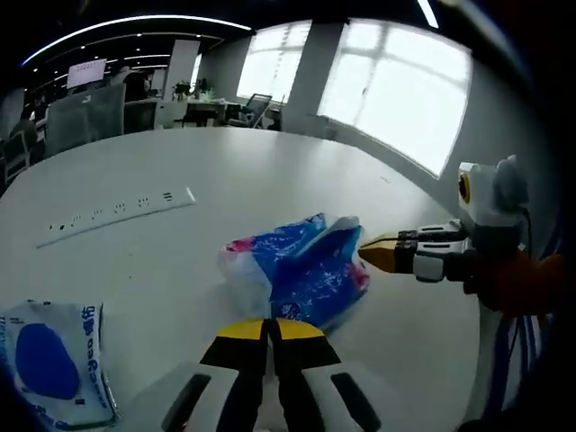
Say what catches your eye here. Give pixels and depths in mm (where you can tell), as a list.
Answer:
- white table (225, 162): 402 mm
- blue-and-white wipes pack (49, 360)
- white power strip (116, 211)
- blue tissue pack (301, 266): 136 mm

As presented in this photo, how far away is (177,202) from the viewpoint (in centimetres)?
26.5

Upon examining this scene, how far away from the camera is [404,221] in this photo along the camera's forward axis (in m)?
0.379

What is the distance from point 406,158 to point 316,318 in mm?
1935

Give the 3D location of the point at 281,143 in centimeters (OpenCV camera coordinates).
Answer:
(-0.1, -28.7, 60.5)

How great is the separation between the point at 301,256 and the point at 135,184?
34.4 centimetres

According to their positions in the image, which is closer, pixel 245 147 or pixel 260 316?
pixel 260 316

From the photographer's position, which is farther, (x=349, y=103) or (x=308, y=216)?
(x=349, y=103)

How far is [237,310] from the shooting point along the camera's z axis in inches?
6.47

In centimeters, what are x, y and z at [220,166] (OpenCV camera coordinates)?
(-13.1, -13.4, 38.3)

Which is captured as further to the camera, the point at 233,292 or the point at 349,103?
the point at 349,103

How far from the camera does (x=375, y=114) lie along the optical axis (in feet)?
5.256

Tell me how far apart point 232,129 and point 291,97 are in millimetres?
2270

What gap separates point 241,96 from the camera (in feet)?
10.271

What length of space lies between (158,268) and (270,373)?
0.508 ft

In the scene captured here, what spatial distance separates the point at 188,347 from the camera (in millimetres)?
125

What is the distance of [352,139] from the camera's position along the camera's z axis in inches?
74.04

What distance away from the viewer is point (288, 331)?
0.090 m
